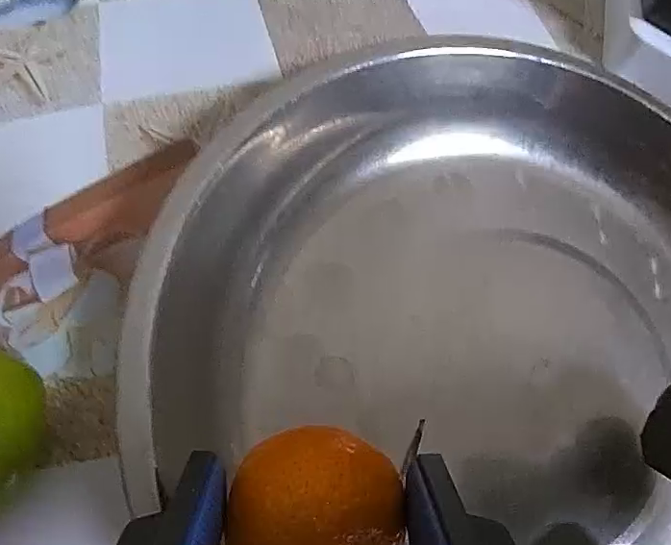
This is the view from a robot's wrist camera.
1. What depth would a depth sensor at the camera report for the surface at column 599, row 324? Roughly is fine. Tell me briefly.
Approximately 7 inches.
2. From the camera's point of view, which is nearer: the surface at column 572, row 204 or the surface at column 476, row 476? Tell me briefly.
Should be the surface at column 476, row 476.
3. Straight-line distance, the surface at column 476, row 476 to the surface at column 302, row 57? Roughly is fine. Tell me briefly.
Roughly 6 inches.
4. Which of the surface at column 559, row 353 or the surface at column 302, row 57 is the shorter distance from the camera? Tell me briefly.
The surface at column 559, row 353 is the nearer one.
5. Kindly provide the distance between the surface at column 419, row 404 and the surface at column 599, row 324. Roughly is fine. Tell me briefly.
Looks like 3 inches.
